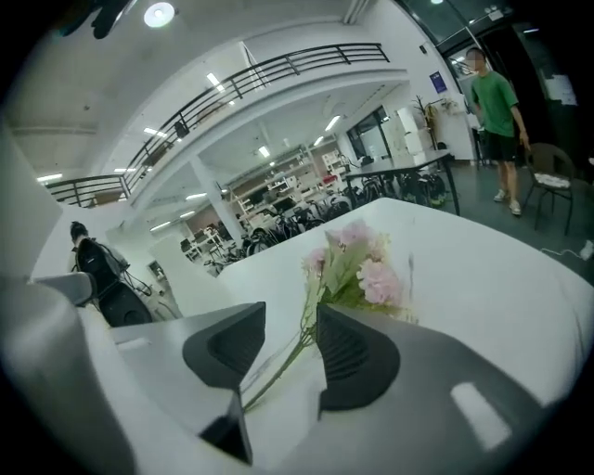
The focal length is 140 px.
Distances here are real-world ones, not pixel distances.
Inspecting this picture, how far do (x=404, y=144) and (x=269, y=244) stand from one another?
14.421 ft

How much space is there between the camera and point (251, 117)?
6.848ft

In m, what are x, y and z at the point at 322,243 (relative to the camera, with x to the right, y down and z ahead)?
(0.085, 0.028, 0.415)

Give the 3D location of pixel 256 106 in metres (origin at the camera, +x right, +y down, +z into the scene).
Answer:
(-0.695, -2.379, 2.008)

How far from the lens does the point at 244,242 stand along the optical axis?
2267 mm

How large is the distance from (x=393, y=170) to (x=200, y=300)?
4.288 feet

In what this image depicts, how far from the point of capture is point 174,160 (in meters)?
2.20

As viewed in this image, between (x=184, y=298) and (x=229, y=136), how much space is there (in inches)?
127.13

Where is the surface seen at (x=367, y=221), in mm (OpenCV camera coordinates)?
(216, -39, 386)

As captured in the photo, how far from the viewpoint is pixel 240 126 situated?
2.17 metres

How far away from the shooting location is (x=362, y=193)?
2.18m

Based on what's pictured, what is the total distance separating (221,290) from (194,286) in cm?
5.2

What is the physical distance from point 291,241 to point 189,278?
1.150 ft

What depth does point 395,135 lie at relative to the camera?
2.97m

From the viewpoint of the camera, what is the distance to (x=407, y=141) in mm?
2566

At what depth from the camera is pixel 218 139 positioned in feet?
7.19

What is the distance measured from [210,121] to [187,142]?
607mm

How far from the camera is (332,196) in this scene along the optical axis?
2492mm
